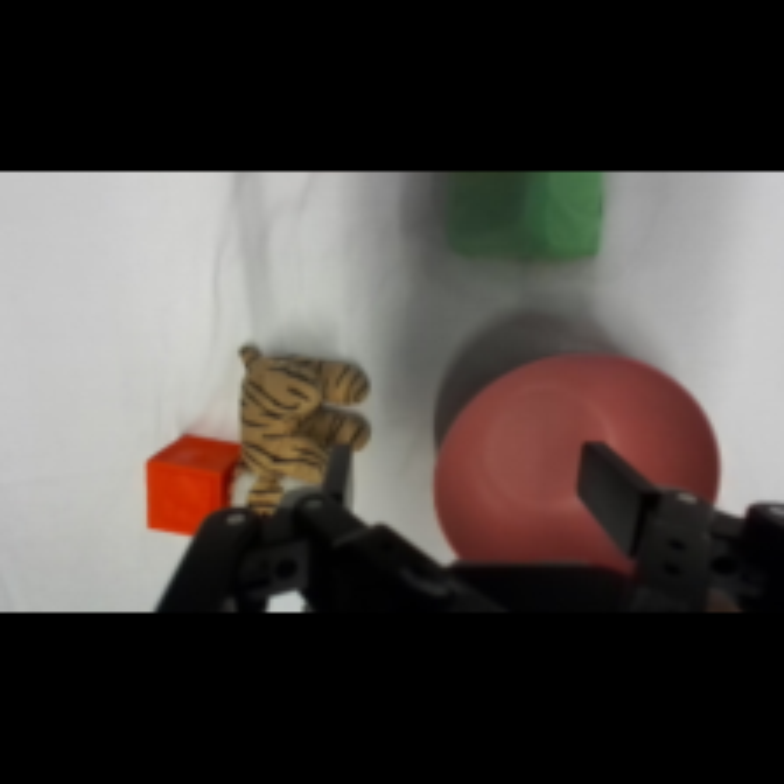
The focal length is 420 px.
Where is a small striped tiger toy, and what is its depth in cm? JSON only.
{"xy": [288, 425], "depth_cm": 28.1}
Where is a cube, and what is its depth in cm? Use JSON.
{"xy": [190, 481], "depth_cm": 30.9}
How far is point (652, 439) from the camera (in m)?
0.300
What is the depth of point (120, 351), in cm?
33.8
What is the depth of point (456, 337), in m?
0.313
